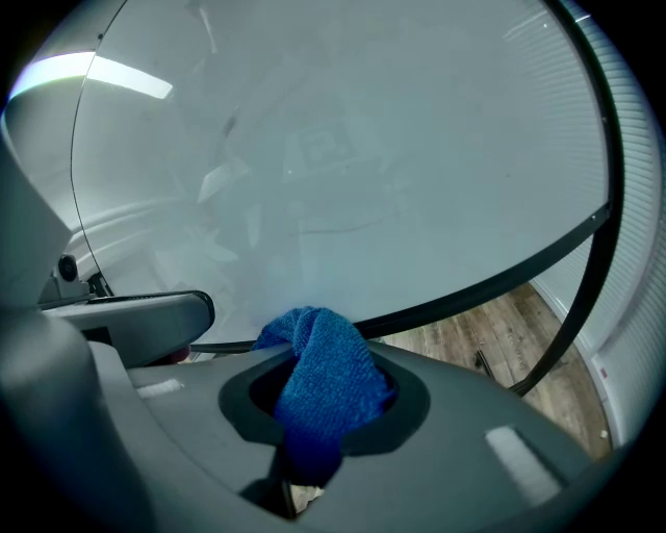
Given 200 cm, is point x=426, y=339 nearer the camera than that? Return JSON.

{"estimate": true}

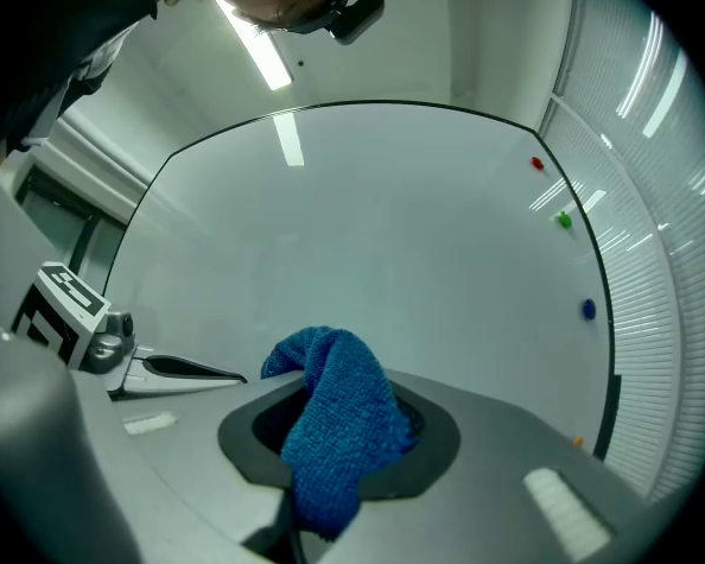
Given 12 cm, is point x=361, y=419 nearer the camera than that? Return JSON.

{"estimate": true}

